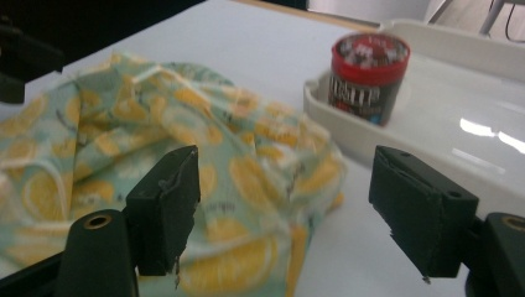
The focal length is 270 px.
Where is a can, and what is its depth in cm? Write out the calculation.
Location: (370, 77)
Edges: (332, 61), (399, 85)
Size in the image = sqrt((399 - 332)**2 + (85 - 61)**2) = 71 px
Real size ~ 6.0 cm
Distance = focal length * real size / size in the image = 270 * 6.0 / 71 = 22.8 cm
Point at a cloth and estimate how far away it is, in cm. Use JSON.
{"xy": [238, 182], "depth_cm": 18.9}
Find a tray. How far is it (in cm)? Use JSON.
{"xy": [489, 68], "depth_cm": 30.7}
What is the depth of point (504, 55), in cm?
29.2
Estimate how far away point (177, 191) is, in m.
0.075
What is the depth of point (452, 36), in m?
0.315
